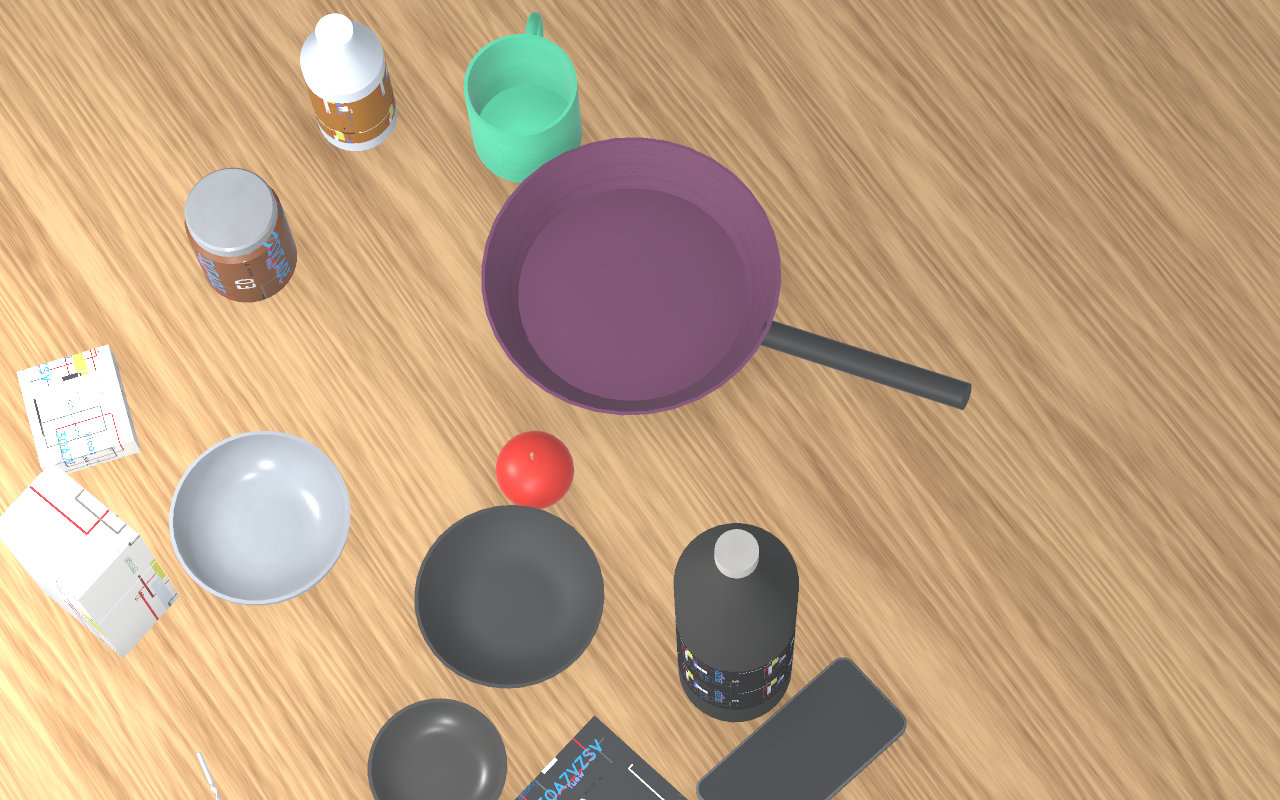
From where the picture was taken, the spot at pixel (x=303, y=361) is about 7.7 feet away.
From where the picture was taken, the mug at (x=522, y=102) is about 7.9 feet away.
From where the picture was taken, the phone at (x=810, y=741) is about 7.2 feet away.
From where the picture was taken, the pan at (x=650, y=283) is about 7.7 feet away.
From where the picture was taken, the spot at pixel (x=510, y=72) is about 7.8 feet away.
From where the picture was taken, the bowl at (x=260, y=518) is about 7.5 feet away.
The spot at pixel (x=276, y=593) lies at roughly 7.4 feet from the camera.
Looking through the camera, the spot at pixel (x=854, y=475) is about 7.5 feet away.
